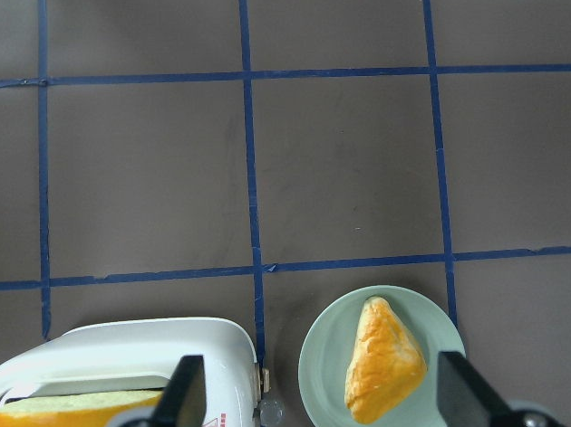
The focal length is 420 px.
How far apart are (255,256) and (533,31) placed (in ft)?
1.53

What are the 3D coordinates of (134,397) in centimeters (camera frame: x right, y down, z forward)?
(-11.1, 13.5, 30.9)

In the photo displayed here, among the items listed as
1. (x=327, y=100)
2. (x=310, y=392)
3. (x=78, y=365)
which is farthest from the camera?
(x=327, y=100)

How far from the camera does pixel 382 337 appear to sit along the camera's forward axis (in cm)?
46.5

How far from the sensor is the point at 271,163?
0.51 m

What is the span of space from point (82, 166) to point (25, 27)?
183 millimetres

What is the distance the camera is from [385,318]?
0.47 metres

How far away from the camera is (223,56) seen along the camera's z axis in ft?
1.69

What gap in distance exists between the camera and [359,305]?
50.0cm

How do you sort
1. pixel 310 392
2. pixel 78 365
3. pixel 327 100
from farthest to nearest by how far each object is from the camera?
pixel 327 100, pixel 310 392, pixel 78 365

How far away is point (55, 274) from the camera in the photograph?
0.49 metres

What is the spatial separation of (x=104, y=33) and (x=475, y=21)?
0.47 metres

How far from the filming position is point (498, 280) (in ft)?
1.71

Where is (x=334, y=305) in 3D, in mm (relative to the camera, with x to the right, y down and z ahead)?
(58, 107, 488)

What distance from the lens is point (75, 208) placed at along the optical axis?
19.52 inches

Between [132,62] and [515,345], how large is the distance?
586 millimetres

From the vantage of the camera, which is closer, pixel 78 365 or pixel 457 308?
pixel 78 365

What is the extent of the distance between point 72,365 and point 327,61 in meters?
0.43

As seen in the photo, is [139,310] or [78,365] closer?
[78,365]

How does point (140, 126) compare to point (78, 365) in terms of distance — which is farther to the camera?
point (140, 126)

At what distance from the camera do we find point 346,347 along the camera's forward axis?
0.50 meters

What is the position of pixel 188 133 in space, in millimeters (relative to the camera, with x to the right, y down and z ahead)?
(-118, -97, 508)

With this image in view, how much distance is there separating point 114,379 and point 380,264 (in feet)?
1.04
